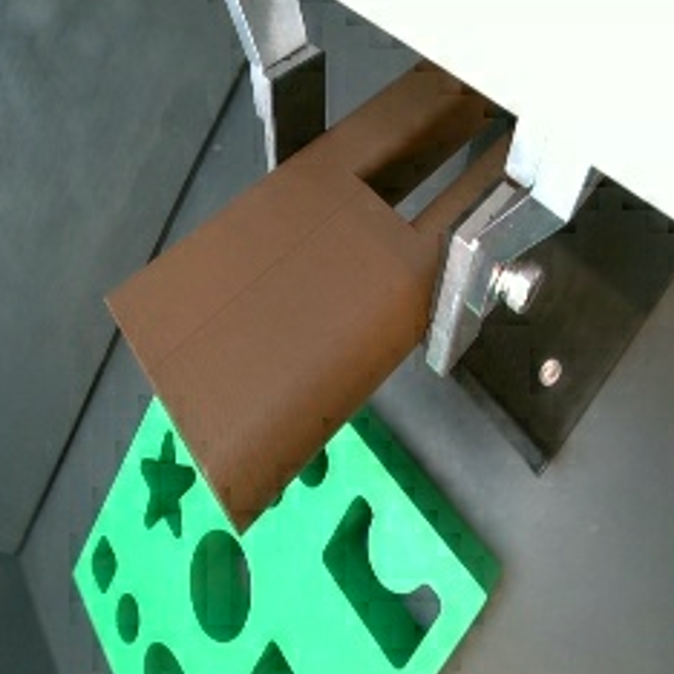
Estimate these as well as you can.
Query: camera to the spot at [44, 185] distance pls
I need it in centimeters.
Result: It's about 37.9 cm away.
Query: Give me the range from the camera to the spot at [652, 534]. I need it in centimeters.
Result: Its depth is about 22.4 cm.
Query: The spot at [476, 537] — depth (centimeters)?
Result: It's roughly 26.0 cm from the lens.
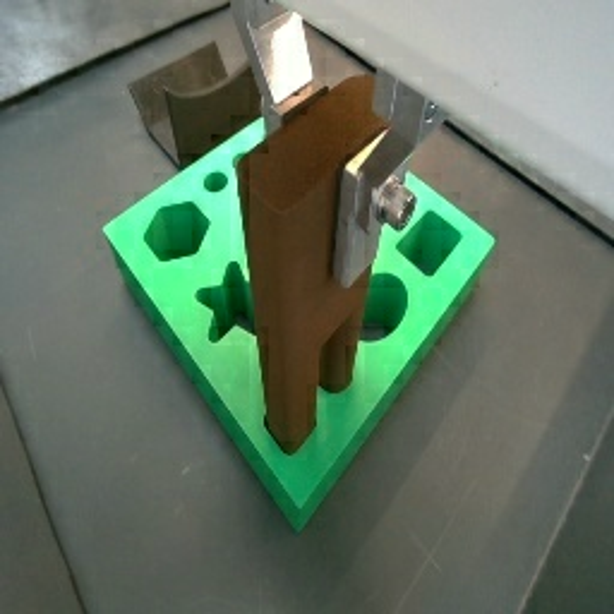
Query: camera to the spot at [233, 485] distance pls
I need it in centimeters.
Result: It's about 26.4 cm away.
Query: Give me the range from the camera to the spot at [209, 245]. I need it in centimeters.
Result: Its depth is about 29.8 cm.
Query: The spot at [500, 289] — depth (centimeters)?
Result: It's roughly 34.9 cm from the lens.
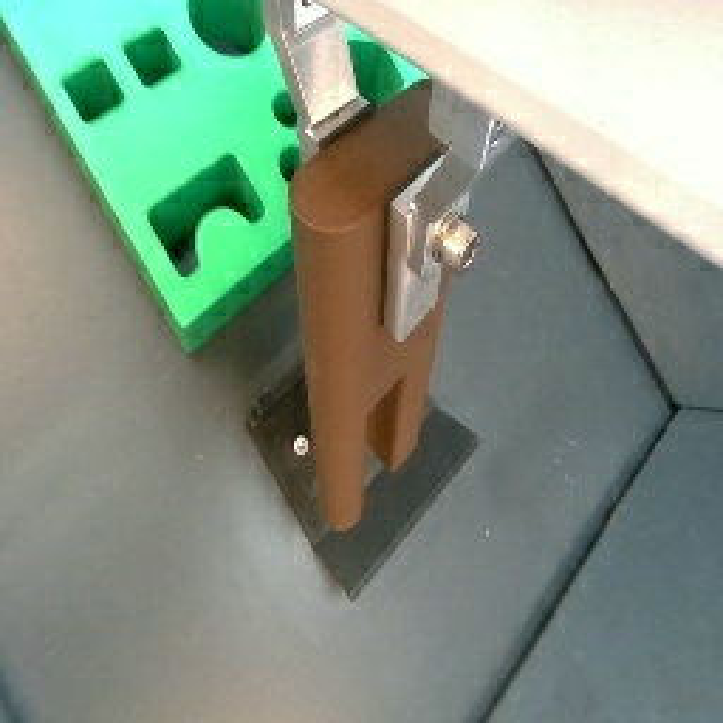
Query: camera to the spot at [97, 261] distance pls
I need it in centimeters.
Result: It's about 28.9 cm away.
Query: Give me the range from the camera to the spot at [176, 334]. I need it in centimeters.
Result: Its depth is about 29.5 cm.
Query: The spot at [631, 487] — depth (centimeters)?
Result: It's roughly 37.4 cm from the lens.
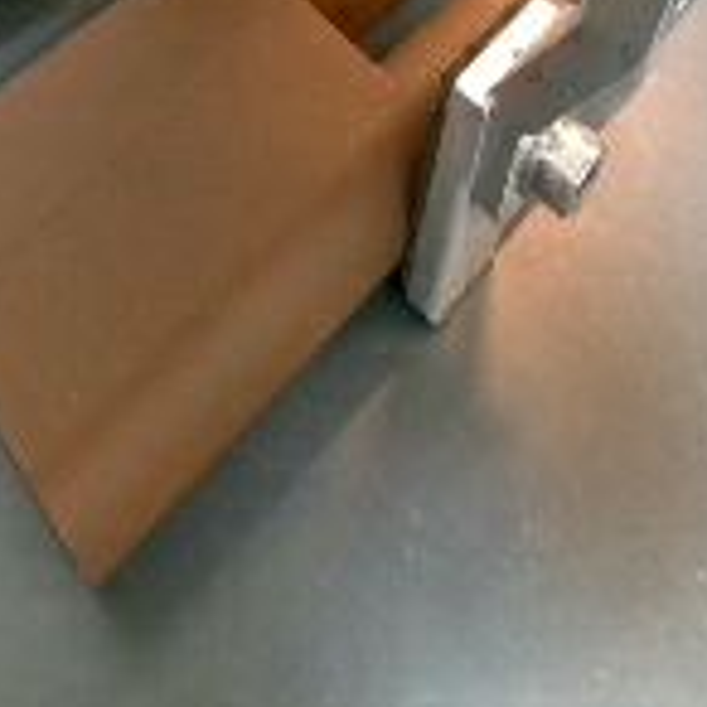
Query: camera to the spot at [380, 447] distance pls
I need it in centimeters.
Result: It's about 12.8 cm away.
Query: Give me the range from the camera to the spot at [7, 627]. I need it in centimeters.
Result: Its depth is about 11.1 cm.
Query: The spot at [292, 598] — depth (centimeters)?
Result: It's roughly 11.7 cm from the lens.
